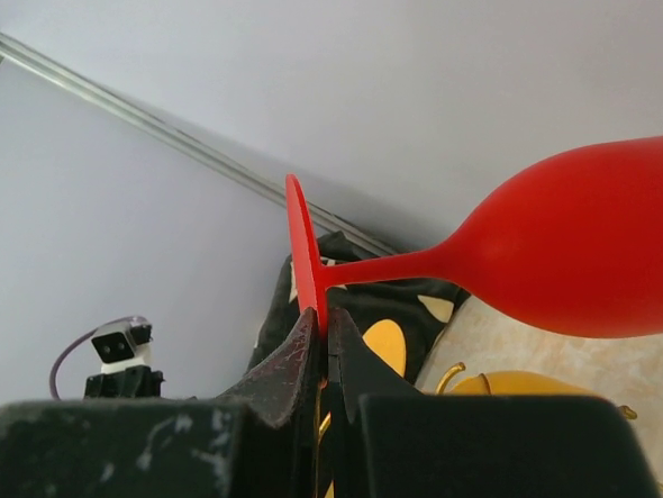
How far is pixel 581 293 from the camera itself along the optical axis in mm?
129

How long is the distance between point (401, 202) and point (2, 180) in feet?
2.389

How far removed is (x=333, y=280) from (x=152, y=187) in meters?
0.840

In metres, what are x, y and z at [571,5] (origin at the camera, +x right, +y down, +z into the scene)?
(0.136, -0.138, 0.245)

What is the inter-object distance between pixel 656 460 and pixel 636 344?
0.121 meters

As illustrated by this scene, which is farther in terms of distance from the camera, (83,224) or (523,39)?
(83,224)

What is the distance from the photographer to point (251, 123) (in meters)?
0.667

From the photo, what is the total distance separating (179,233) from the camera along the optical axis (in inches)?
35.74

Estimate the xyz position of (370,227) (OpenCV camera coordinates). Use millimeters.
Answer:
(83, -45, 942)

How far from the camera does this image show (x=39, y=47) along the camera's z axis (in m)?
0.781

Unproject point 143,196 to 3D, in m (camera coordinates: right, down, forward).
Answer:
(-0.377, -0.106, 0.887)

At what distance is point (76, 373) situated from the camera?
852 mm

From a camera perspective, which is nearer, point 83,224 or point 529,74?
point 529,74

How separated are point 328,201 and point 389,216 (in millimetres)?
147

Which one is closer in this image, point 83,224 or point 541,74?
point 541,74

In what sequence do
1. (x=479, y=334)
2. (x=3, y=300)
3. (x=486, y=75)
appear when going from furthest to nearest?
(x=3, y=300)
(x=479, y=334)
(x=486, y=75)

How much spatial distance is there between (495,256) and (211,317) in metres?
0.857

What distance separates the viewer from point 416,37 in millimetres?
331

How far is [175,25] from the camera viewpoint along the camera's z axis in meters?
0.479

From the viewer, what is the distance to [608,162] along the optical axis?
129 millimetres

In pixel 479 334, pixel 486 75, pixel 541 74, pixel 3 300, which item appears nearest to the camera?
pixel 541 74

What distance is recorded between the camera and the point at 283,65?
1.520 feet

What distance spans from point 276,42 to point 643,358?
1.642 feet
